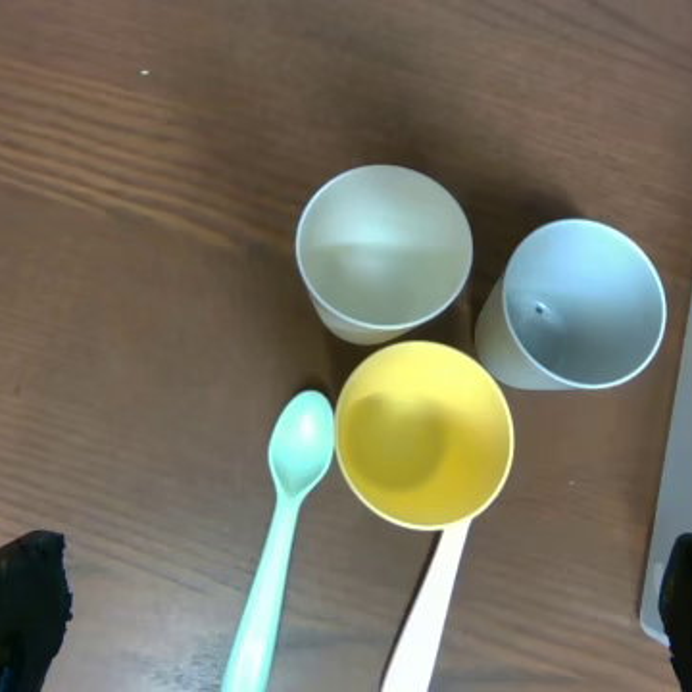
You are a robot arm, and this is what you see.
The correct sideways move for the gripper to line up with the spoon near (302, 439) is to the left.
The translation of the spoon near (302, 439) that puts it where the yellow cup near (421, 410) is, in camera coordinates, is 6.3 centimeters to the right, 1.4 centimeters up and 0.8 centimeters forward.
